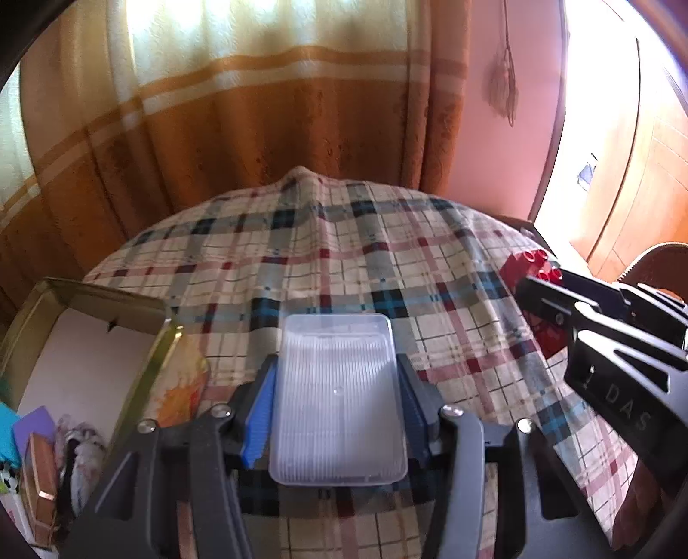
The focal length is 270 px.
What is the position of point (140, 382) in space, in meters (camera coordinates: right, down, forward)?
(-0.077, 0.035, 0.078)

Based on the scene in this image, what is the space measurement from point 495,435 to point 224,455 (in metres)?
0.083

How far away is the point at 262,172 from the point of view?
0.469m

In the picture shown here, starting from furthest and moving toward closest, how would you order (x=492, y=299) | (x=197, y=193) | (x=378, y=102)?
(x=197, y=193), (x=378, y=102), (x=492, y=299)

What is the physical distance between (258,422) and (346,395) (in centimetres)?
3.8

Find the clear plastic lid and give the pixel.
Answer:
(337,400)

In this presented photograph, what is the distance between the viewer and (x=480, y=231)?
204 millimetres

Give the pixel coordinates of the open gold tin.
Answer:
(167, 327)

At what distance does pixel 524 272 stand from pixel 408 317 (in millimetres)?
77

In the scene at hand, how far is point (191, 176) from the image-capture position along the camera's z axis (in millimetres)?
442

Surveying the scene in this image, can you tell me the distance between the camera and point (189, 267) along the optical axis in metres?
0.196

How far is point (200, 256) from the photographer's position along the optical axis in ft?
0.669

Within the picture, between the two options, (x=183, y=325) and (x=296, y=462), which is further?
(x=183, y=325)

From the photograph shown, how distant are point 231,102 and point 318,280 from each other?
0.399 meters

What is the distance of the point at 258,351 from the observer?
5.73 inches

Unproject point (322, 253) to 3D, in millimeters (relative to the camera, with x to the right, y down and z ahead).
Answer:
(-11, -31, 197)

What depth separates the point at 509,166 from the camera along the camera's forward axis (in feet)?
1.974

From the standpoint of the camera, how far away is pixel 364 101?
15.78 inches

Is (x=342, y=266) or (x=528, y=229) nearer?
(x=342, y=266)
